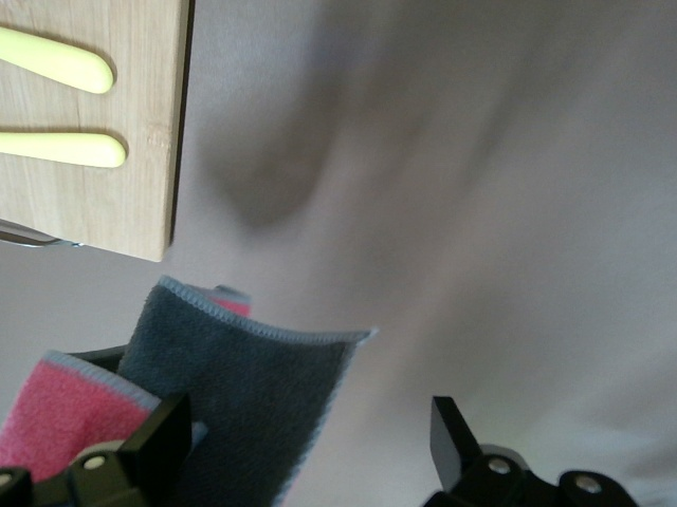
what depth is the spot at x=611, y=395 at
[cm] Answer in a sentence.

The estimated depth of the spot at x=611, y=395 from the camera is 43.4cm.

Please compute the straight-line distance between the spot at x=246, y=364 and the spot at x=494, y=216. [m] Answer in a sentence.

The actual distance between the spot at x=246, y=364 and the spot at x=494, y=216 is close to 0.218m.

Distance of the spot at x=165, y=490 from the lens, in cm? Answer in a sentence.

The spot at x=165, y=490 lies at roughly 13.1cm from the camera.

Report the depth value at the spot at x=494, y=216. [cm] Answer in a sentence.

Relative to the camera, the spot at x=494, y=216 sits at a depth of 30.0cm.

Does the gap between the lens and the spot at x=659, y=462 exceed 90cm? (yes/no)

no

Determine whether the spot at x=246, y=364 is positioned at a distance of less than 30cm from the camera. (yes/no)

yes

